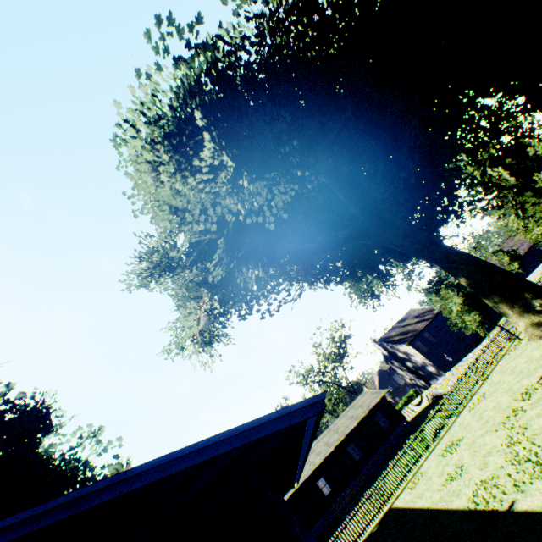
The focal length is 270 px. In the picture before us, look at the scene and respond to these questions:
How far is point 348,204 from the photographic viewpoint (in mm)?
19125

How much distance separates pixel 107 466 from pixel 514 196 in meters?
28.7

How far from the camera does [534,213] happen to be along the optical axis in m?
9.67

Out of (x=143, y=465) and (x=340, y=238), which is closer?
(x=143, y=465)

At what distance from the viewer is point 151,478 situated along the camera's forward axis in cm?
327

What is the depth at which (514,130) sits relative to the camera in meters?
9.52

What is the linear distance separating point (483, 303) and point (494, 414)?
11.0 m

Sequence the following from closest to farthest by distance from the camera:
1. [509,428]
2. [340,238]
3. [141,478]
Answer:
[141,478] < [509,428] < [340,238]

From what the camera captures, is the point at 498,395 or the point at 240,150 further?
the point at 498,395

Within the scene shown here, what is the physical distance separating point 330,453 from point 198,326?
22.3 m

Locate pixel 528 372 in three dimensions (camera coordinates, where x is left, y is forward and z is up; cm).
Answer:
(-1376, 1451, -542)

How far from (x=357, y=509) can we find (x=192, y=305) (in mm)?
17821

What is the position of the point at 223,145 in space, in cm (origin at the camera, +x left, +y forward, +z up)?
(227, 1308, 607)

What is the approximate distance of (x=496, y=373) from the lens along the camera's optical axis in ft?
64.5

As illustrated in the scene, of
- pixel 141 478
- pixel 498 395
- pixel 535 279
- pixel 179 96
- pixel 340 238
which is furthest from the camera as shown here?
pixel 535 279

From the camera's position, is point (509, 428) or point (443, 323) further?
point (443, 323)

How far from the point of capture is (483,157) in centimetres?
997

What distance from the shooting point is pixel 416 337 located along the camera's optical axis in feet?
149

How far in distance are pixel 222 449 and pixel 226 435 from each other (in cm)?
17

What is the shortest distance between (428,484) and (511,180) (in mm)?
15044

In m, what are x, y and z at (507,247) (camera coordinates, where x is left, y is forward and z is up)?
(-53.88, 61.69, 5.30)

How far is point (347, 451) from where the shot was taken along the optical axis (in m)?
31.5

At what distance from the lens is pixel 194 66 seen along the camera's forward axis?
1917cm
